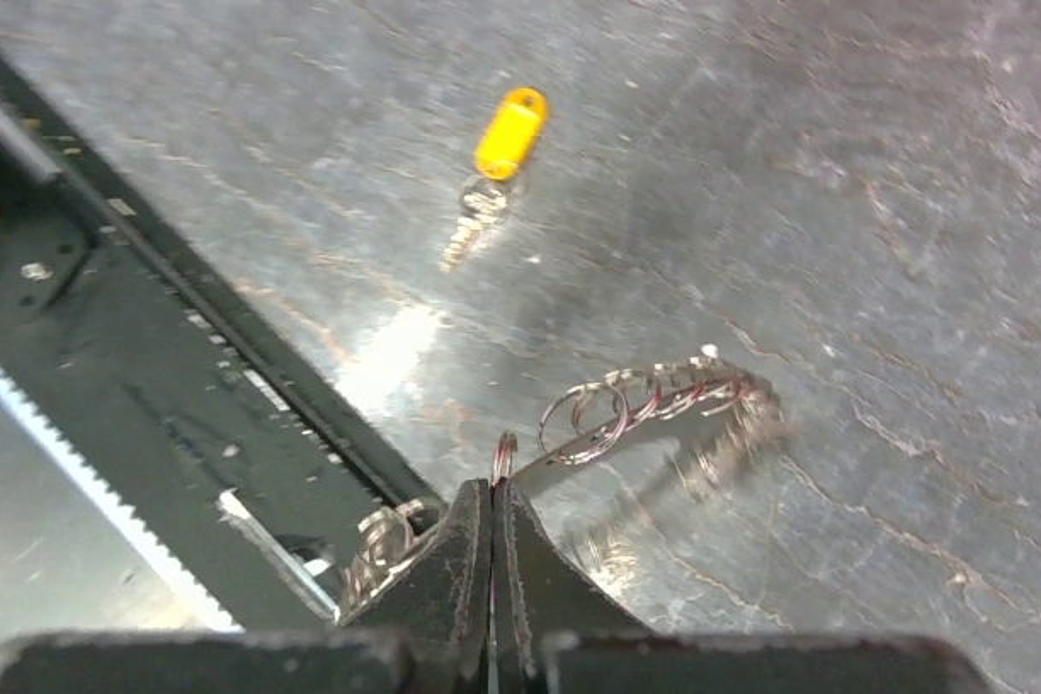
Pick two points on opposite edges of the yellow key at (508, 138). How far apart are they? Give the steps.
True size ≈ 5.0 cm
Edge pixels: (487, 178), (535, 91)
Size in pixels = √((535 − 487)² + (178 − 91)²) = 99 px
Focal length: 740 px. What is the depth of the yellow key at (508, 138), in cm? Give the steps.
Depth = focal length × true size / size in pixels = 740 × 5.0 / 99 = 37.4 cm
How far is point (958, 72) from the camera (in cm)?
32.9
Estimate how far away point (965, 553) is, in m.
0.342
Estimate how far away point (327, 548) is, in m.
0.405
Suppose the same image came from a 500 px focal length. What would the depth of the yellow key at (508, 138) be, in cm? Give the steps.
Depth = focal length × true size / size in pixels = 500 × 5.0 / 99 = 25.3 cm
